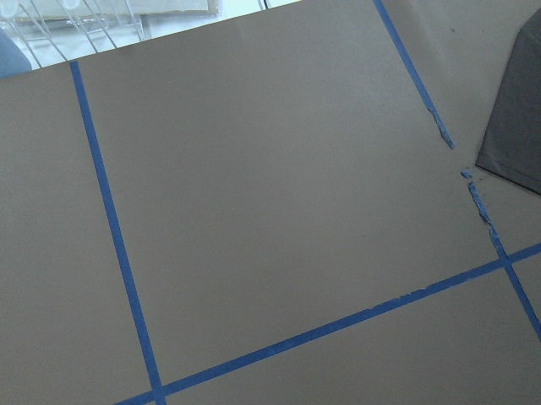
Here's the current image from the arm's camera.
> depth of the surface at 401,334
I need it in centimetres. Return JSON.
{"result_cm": 42.2}
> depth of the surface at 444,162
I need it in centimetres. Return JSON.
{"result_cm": 47.6}
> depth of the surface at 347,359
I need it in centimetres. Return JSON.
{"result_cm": 41.4}
